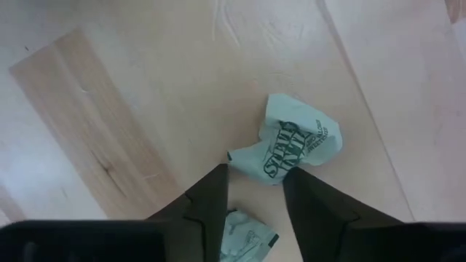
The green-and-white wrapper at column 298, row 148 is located 22 mm from the end effector's fingertips.
